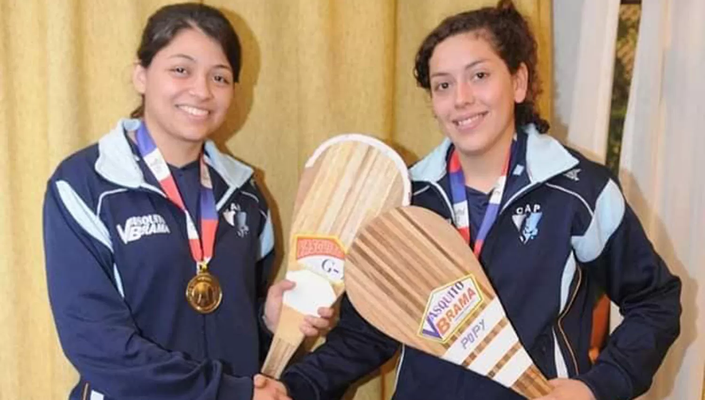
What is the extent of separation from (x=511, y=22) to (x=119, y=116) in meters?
0.78

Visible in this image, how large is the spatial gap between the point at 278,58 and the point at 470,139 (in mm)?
541

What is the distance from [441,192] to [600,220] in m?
0.27

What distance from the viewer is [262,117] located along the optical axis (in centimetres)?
179

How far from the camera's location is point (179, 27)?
1454 mm

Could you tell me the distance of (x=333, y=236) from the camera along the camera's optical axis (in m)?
1.48

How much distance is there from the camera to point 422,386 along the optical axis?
4.70 ft

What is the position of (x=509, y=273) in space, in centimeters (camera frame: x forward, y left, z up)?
(139, -26, -12)

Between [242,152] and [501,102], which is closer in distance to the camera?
[501,102]

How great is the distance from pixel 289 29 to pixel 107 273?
68 cm

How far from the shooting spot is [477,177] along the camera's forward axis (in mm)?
1479

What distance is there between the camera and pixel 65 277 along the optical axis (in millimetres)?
1325

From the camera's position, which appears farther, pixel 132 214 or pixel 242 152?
pixel 242 152

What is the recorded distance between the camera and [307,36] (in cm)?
173

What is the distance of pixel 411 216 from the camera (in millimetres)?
1384

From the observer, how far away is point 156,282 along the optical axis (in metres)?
1.38

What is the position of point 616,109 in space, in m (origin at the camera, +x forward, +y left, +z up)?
(1.86, -0.58, 0.20)

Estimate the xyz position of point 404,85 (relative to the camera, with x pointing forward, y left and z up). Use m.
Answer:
(1.83, -0.11, 0.25)

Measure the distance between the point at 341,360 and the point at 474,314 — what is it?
11.2 inches

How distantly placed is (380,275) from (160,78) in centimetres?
50

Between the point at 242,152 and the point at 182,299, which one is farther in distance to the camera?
the point at 242,152
